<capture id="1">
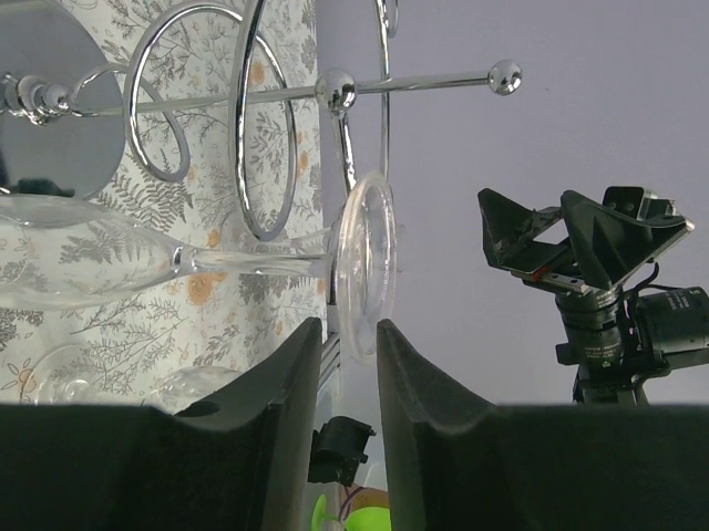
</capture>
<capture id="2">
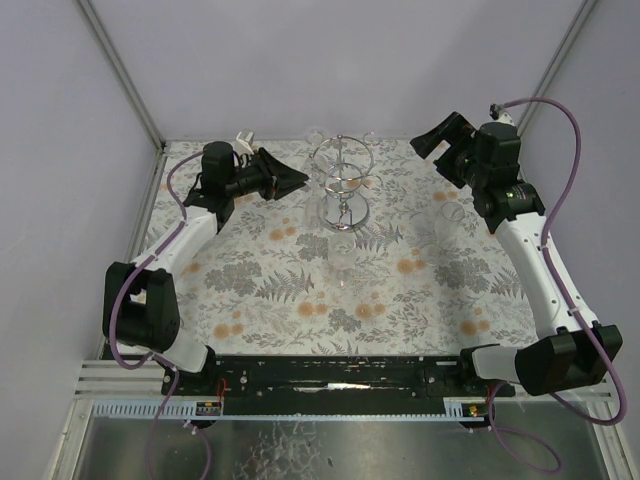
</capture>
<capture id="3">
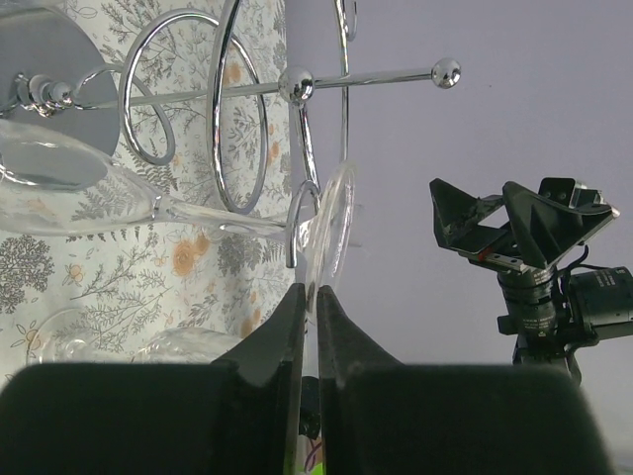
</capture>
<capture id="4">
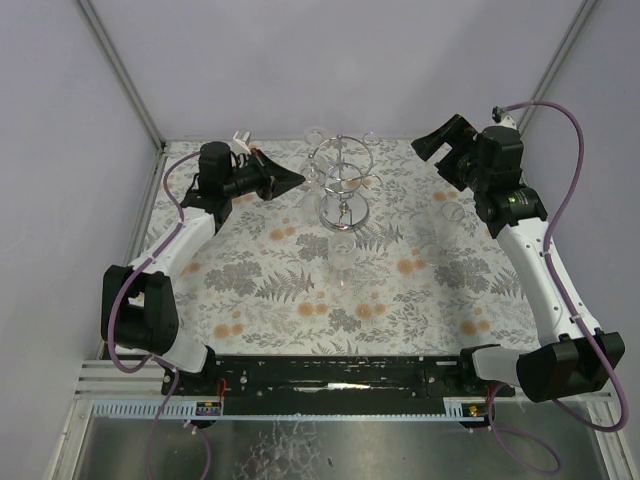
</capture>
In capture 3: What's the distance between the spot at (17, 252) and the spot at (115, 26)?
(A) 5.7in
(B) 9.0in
B
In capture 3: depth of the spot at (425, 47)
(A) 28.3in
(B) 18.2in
A
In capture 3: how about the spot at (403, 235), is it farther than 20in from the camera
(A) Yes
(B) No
A
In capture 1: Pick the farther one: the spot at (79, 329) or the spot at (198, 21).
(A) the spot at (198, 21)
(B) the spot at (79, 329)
A
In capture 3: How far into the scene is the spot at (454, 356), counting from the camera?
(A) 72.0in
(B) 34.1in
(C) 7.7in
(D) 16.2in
B
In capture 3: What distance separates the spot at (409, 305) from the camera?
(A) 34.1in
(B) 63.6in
A
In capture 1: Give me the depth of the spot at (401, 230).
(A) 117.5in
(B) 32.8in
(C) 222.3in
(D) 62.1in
B
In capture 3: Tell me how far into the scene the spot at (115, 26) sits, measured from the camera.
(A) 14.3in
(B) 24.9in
A
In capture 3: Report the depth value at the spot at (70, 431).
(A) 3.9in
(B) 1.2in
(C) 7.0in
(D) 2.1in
B
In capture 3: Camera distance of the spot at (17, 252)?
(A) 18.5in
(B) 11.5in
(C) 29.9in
B
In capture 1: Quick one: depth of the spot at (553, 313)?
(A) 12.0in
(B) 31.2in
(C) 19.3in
B
